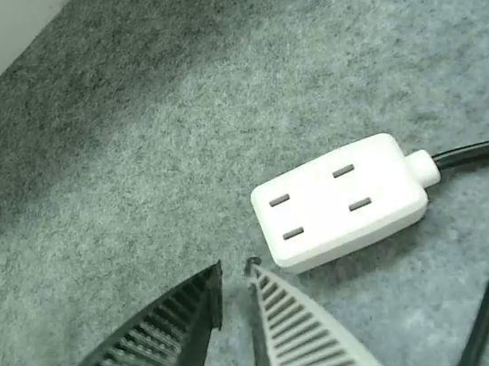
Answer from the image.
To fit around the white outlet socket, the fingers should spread 3 cm.
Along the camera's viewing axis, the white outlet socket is 12 cm out.
